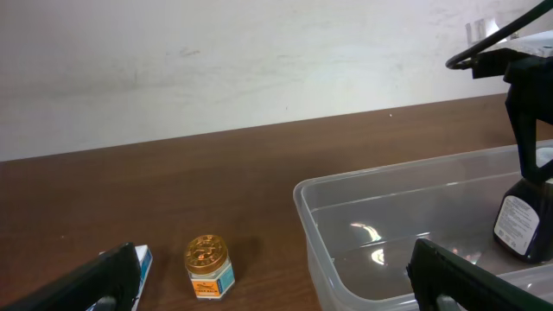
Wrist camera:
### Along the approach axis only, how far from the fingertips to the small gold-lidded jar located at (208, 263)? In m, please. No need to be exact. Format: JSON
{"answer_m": 0.11}

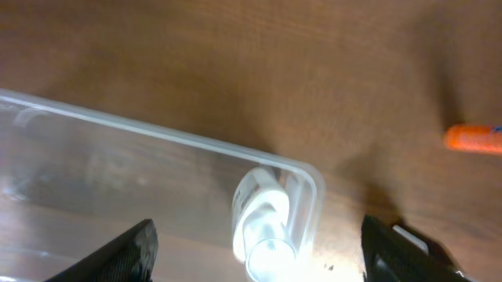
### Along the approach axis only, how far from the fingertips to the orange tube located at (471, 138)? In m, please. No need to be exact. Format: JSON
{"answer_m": 0.17}

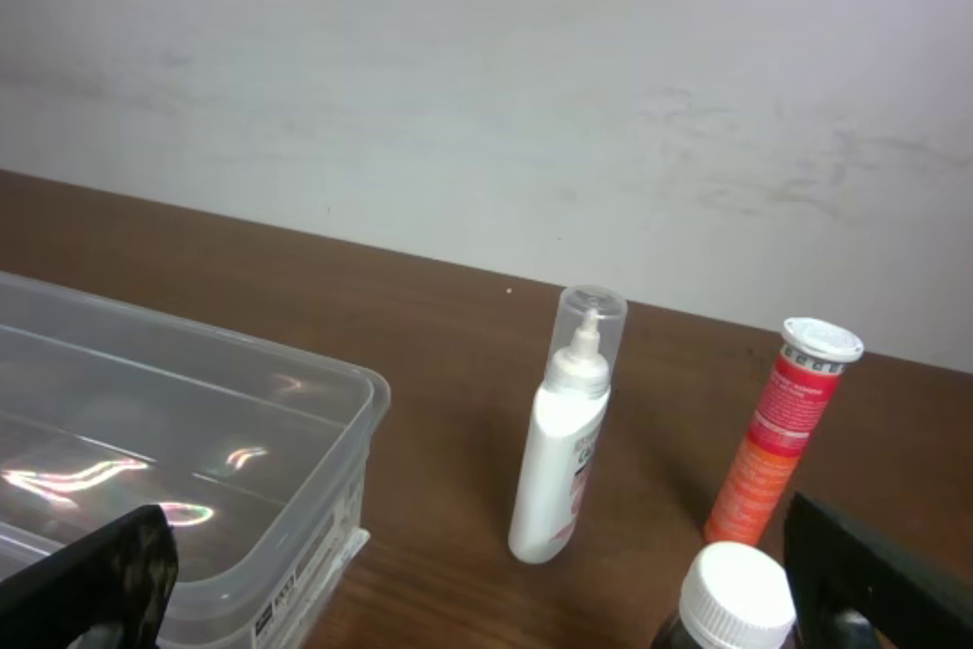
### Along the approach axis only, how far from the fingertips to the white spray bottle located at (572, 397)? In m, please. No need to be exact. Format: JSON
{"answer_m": 0.16}

